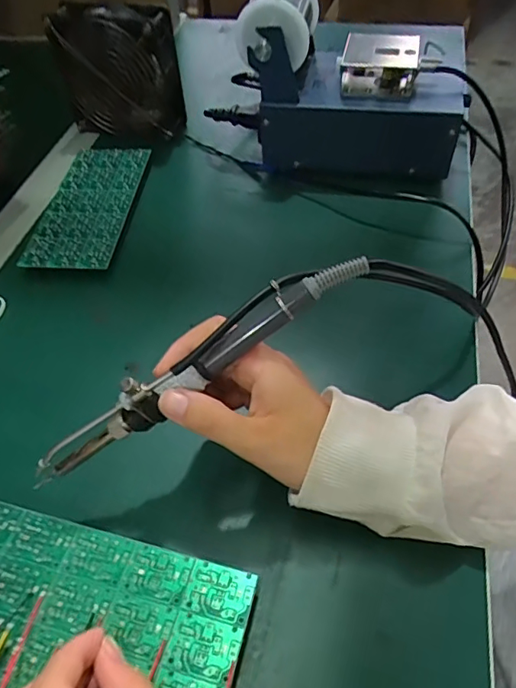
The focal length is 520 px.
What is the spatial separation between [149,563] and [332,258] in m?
0.309

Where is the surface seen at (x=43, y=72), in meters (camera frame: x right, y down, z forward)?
(-0.263, -0.334, 0.638)

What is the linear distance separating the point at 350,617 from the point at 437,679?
1.92 inches

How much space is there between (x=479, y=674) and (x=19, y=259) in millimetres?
428

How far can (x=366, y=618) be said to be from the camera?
10.77 inches

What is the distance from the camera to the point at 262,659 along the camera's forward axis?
0.260 m

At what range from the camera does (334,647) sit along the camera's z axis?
0.874 ft

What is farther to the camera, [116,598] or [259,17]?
[259,17]

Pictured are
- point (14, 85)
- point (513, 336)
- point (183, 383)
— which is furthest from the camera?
point (513, 336)

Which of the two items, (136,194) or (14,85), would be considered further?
(14,85)

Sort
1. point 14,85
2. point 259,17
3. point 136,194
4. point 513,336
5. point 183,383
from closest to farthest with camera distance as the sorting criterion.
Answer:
1. point 183,383
2. point 259,17
3. point 136,194
4. point 14,85
5. point 513,336

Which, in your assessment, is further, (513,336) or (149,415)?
(513,336)

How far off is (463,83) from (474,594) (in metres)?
0.402

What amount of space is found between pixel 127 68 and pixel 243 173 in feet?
0.493

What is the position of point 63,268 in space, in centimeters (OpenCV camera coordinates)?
(-15.9, -6.2, 42.4)

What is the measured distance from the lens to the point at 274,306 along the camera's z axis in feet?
0.848

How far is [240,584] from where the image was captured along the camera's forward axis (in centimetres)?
26.9

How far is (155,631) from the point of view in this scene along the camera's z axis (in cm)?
25.8

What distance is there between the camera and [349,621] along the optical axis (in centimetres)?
27.3

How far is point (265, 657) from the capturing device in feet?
0.855

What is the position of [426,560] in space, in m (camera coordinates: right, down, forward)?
(0.093, 0.120, 0.287)

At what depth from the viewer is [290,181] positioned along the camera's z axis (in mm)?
484

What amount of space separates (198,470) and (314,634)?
111 mm
